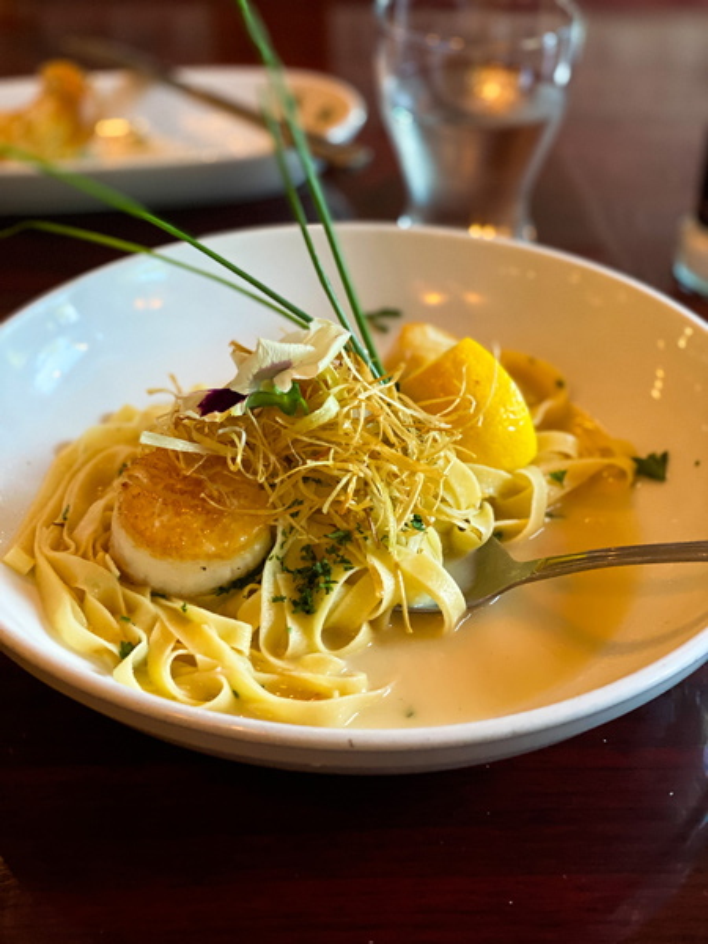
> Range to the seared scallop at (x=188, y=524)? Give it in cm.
40.2 cm, roughly.
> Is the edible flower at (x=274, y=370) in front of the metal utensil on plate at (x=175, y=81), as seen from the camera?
yes
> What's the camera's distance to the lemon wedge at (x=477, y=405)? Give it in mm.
It's about 446 mm away.
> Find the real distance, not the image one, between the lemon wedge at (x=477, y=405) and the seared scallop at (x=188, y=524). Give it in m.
Just about 0.103 m.
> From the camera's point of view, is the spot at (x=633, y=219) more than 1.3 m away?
no
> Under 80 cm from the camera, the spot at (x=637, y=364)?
yes
